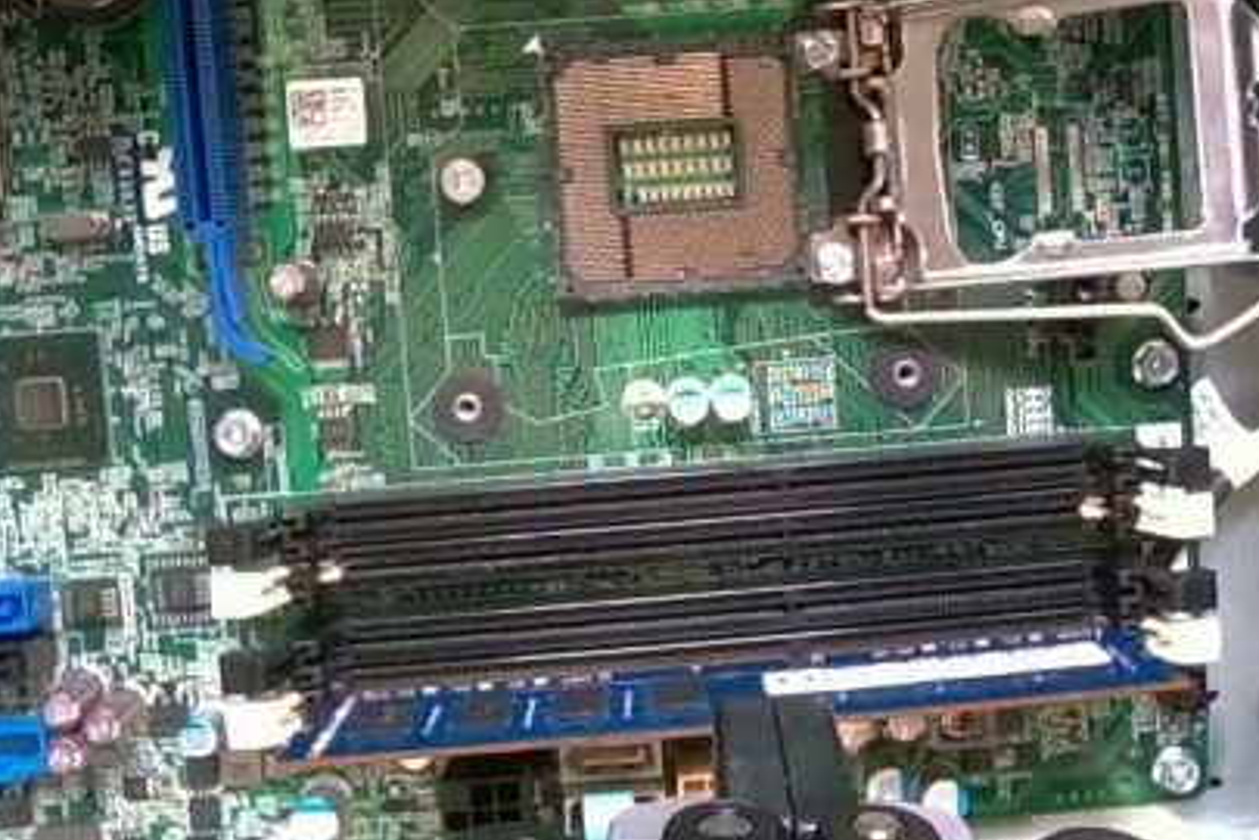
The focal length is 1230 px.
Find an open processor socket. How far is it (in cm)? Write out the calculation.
Position in the image: (676, 169)
Edge pixels: (665, 48), (684, 290)
Apparent size = √((684 − 665)² + (290 − 48)²) = 243 px
Actual size ≈ 4.0 cm
Distance = focal length × actual size / apparent size = 1230 × 4.0 / 243 = 20.2 cm
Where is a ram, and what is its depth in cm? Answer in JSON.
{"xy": [626, 701], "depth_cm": 19.2}
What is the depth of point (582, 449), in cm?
21.0
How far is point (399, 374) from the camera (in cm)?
20.8
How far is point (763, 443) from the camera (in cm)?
21.1
